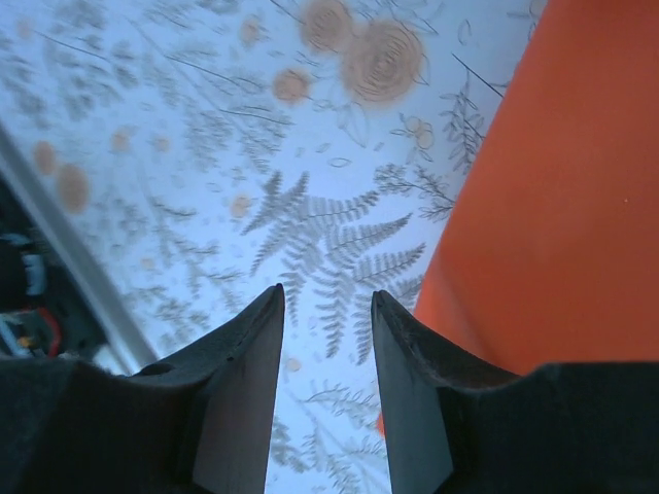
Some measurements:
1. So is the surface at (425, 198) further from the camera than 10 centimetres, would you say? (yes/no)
yes
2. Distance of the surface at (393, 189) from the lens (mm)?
~223 millimetres
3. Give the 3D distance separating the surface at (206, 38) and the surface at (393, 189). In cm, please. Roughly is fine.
~16 centimetres
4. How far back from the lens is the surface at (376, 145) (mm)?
~224 millimetres
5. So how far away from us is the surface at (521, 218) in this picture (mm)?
~190 millimetres
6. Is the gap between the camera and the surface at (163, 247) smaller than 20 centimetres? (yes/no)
no
